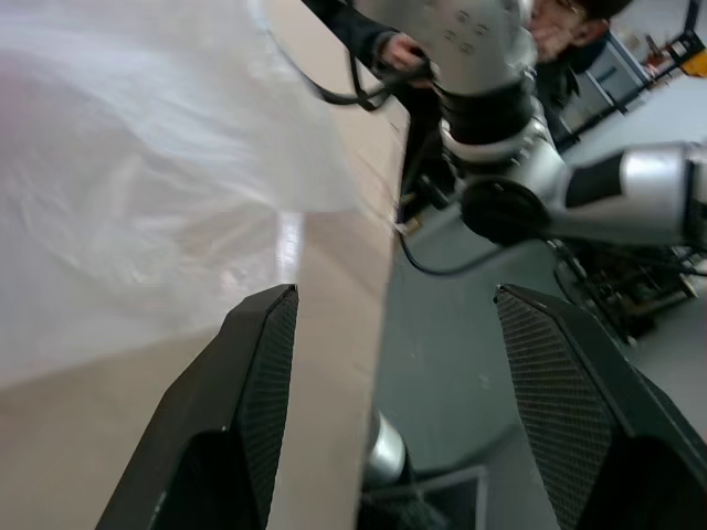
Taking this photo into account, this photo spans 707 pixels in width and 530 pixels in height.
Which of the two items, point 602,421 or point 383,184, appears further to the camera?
point 383,184

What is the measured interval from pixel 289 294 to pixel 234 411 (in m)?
0.042

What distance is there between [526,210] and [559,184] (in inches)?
1.08

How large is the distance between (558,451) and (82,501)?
0.110 metres

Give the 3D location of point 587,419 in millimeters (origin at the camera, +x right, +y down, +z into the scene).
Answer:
(34, 22, 63)

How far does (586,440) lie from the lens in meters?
0.064

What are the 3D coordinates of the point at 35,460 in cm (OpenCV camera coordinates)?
(-7.7, 4.7, 10.4)

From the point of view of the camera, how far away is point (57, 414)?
11.2 cm

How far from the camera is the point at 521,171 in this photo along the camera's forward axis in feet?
0.907

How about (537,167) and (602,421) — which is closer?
(602,421)

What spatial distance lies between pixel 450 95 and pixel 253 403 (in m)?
0.233

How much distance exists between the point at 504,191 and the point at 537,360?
0.727 feet

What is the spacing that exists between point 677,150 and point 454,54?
0.526 feet

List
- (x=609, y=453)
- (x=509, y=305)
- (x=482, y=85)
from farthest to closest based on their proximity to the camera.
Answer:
1. (x=482, y=85)
2. (x=509, y=305)
3. (x=609, y=453)

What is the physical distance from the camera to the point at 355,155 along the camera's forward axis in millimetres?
342

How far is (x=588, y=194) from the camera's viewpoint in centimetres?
27.8

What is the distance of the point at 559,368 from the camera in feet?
0.237

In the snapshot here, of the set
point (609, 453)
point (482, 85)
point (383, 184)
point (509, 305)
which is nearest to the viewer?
point (609, 453)

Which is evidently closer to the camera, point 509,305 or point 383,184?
point 509,305

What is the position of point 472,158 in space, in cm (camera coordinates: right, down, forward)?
(7.5, -6.9, 27.6)

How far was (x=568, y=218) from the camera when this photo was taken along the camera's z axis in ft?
0.937

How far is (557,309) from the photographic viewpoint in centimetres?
8.0

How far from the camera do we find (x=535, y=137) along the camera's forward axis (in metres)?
0.269
